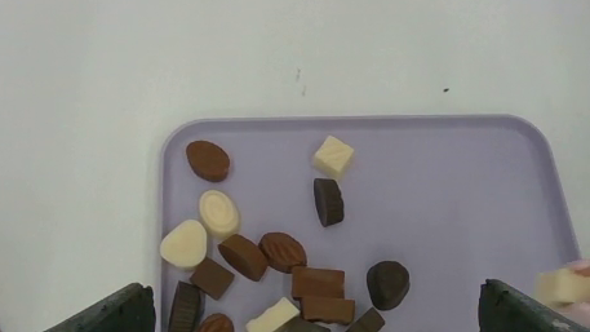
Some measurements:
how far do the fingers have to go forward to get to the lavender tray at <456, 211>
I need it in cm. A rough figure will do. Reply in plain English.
Estimated 20 centimeters.
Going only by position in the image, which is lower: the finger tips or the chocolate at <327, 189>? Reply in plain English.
The finger tips are lower in the image.
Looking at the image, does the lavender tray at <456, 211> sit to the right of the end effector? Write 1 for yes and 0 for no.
1
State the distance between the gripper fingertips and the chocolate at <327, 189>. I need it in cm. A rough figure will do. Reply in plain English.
approx 26 centimeters
